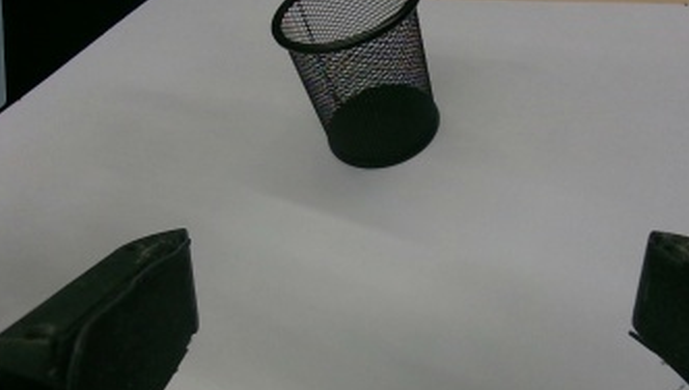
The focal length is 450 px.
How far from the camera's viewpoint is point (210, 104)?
419mm

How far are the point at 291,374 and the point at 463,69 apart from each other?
0.838 ft

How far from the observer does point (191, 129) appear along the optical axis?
40.1cm

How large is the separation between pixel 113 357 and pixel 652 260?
88 millimetres

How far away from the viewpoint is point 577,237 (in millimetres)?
236

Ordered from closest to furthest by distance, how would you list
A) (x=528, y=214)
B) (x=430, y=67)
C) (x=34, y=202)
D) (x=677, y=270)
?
(x=677, y=270)
(x=528, y=214)
(x=430, y=67)
(x=34, y=202)

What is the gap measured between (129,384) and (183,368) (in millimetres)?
210

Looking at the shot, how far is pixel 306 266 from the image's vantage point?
27.6 centimetres

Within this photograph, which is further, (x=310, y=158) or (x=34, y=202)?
(x=34, y=202)

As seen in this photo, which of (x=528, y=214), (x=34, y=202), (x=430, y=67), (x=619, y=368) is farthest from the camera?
(x=34, y=202)

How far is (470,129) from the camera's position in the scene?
1.013 ft

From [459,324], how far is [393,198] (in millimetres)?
95

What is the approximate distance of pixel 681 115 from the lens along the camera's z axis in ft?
0.874

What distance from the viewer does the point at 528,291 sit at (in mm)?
225

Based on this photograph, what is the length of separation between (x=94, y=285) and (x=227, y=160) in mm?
303

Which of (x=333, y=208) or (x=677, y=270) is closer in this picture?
(x=677, y=270)

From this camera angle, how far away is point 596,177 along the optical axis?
0.840 ft

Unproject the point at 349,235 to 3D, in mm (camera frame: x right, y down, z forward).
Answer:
(4, 25, 281)

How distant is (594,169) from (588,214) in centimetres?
3.4

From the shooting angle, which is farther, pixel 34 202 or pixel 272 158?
pixel 34 202

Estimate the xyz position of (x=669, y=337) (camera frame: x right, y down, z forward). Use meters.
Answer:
(0.057, 0.025, 0.074)

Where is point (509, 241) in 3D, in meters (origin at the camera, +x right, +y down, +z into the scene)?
(0.092, 0.026, 0.246)

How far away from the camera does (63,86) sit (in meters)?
0.521
